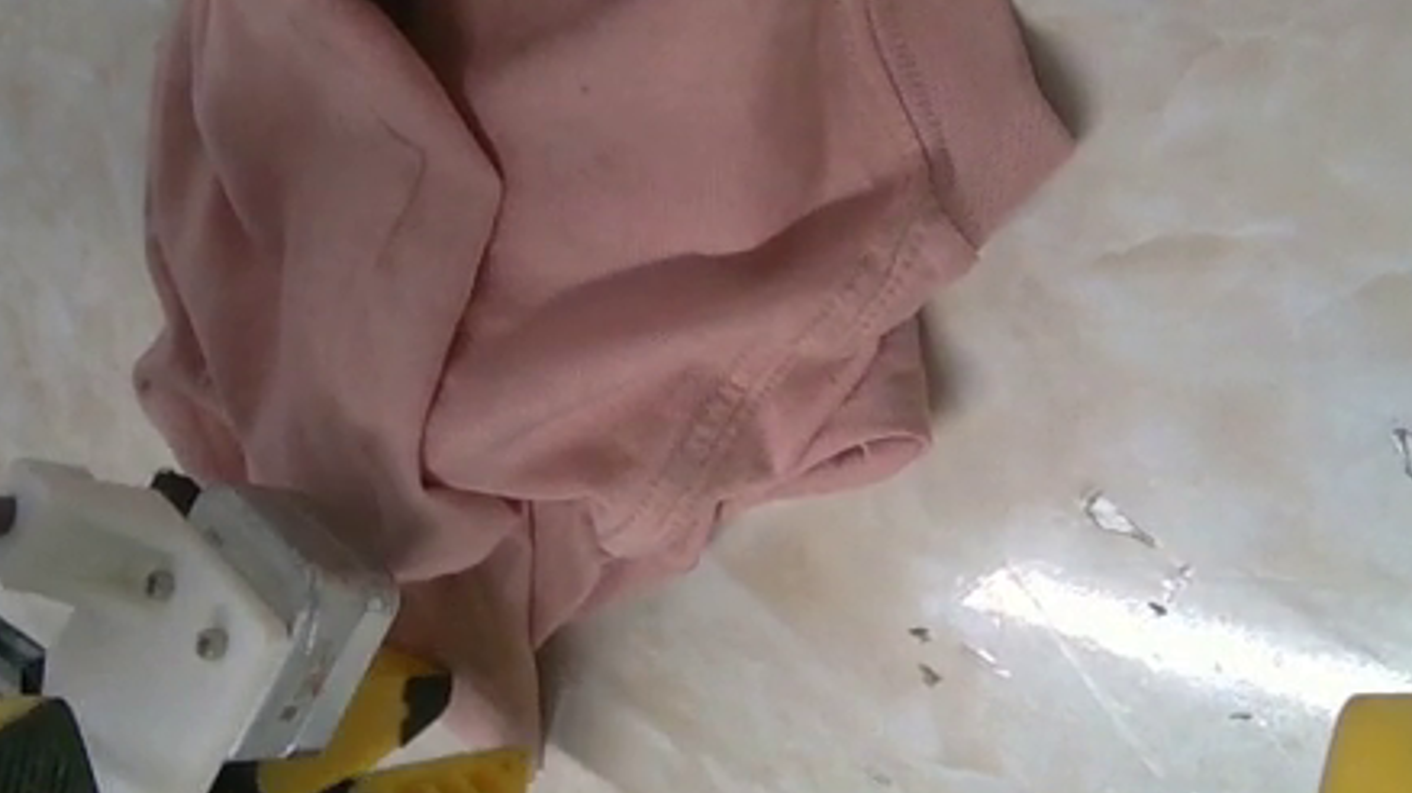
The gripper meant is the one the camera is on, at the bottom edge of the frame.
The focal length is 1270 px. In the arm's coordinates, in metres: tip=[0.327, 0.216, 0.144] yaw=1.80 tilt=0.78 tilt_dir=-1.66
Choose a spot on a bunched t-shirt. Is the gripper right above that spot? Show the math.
Bunched t-shirt: pixel (607, 140)
Spot straight below the gripper: (1314, 370)
Error right in the image ≈ -0.111 m
Error up in the image ≈ 0.028 m
Image right, in the arm's axes = (cos(yaw), sin(yaw)) = (cos(1.80), sin(1.80)) = (-0.227, 0.974)
Image up, in the arm's axes = (-sin(yaw), cos(yaw)) = (-0.974, -0.227)
Move = error right × image right + error up × image up = -0.111 × (-0.227, 0.974) + 0.028 × (-0.974, -0.227) = (-0.002, -0.114) m
New position = tip + move = (0.327, 0.216) + (-0.002, -0.114) = (0.325, 0.102) m
Distance to move = √((-0.002)² + (-0.114)²) = 0.114 m
Lined up (within 0.02 m)? 0.114 ≥ 0.02, so no
